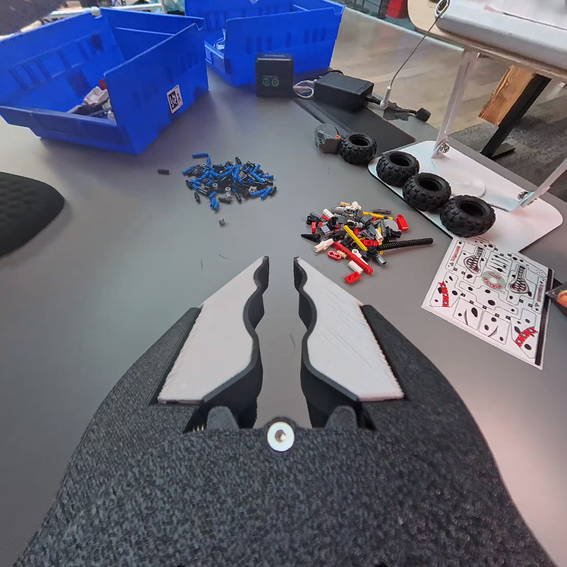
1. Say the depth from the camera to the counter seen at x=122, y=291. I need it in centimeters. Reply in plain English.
The distance between the lens and the counter seen at x=122, y=291 is 24.3cm.
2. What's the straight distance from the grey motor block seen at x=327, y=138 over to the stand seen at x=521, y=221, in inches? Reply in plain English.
A straight line from the grey motor block seen at x=327, y=138 to the stand seen at x=521, y=221 would be 11.2in long.
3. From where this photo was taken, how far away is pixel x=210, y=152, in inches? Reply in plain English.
Pixel x=210, y=152 appears at a camera distance of 15.0in.
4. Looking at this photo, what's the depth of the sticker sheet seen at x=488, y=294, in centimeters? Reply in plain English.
Seen from the camera, the sticker sheet seen at x=488, y=294 lies at a depth of 24.9cm.
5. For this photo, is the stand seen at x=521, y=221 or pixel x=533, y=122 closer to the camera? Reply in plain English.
Between the stand seen at x=521, y=221 and pixel x=533, y=122, the one closer to the camera is the stand seen at x=521, y=221.
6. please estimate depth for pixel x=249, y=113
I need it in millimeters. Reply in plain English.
The distance from the camera to pixel x=249, y=113 is 454mm.
